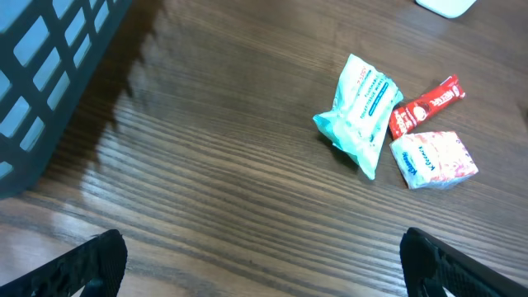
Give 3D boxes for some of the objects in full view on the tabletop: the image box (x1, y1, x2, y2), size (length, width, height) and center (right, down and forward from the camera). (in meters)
1. light blue candy packet: [314, 54, 403, 180], [0.112, 0.076, 0.036], [0.098, -0.035, 0.282] m

